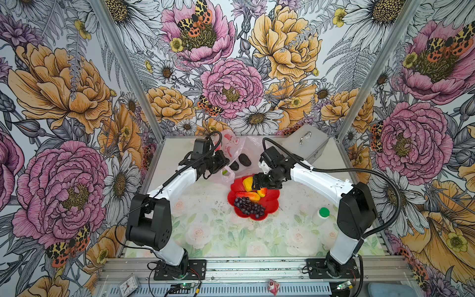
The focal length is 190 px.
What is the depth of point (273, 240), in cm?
82.9
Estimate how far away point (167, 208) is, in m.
0.481
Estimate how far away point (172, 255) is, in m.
0.595
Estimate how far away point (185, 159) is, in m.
0.671
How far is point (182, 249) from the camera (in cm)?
65.3
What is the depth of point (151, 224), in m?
0.456
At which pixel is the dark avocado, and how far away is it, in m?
(243, 158), 1.085 m
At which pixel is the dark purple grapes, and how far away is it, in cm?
(247, 206), 87.3 cm
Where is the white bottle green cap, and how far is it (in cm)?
(319, 218), 81.9 cm
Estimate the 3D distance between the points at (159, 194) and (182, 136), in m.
0.852
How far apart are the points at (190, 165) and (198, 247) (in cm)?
41.4
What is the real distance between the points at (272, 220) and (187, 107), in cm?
79.1
